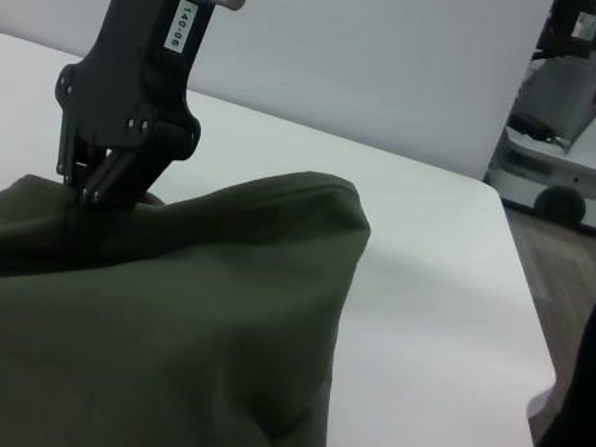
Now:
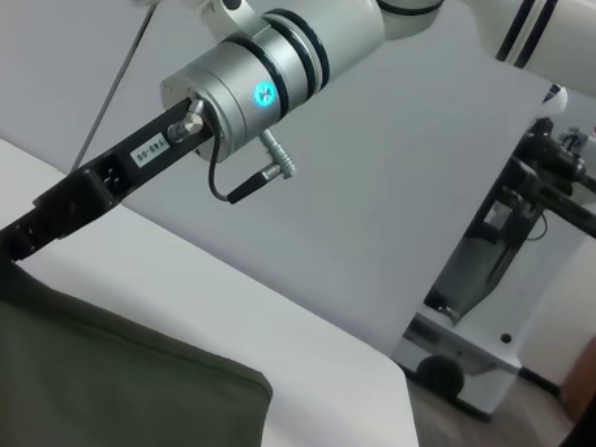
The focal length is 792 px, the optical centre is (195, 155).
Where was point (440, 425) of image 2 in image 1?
[566, 252]
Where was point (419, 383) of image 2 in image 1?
[538, 217]
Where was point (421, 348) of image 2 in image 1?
[535, 182]
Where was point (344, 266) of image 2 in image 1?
[419, 102]
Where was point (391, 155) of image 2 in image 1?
out of view
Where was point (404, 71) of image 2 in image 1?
out of view
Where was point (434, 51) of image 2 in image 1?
out of view
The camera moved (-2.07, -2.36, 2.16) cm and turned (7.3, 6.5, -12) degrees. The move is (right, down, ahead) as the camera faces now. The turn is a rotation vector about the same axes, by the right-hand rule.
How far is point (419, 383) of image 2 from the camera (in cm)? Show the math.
In image 1: (538, 217)
Lens distortion: small
With the camera's turn undone = (538, 217) rotated by (-7.3, -6.5, 12) degrees = (413, 375)
Disparity in y = 375 - 383 = -8 px, too small to triangulate
Depth: about 309.7 cm
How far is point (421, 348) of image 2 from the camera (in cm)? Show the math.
In image 1: (535, 182)
Lens distortion: small
With the camera's turn undone = (535, 182) rotated by (-7.3, -6.5, 12) degrees = (416, 340)
Disparity in y = 340 - 348 = -8 px, too small to triangulate
Depth: about 311.2 cm
